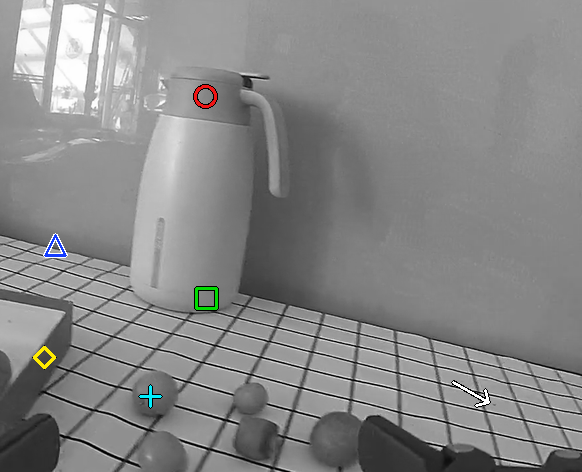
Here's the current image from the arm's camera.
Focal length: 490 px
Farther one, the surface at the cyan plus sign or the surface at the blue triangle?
surface at the blue triangle
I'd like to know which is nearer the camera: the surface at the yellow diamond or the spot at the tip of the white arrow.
surface at the yellow diamond
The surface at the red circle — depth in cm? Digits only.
51.2
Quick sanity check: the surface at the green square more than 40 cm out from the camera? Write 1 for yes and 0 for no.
1
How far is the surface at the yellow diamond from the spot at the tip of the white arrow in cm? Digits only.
43.6
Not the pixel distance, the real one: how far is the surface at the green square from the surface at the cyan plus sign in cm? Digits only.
21.9
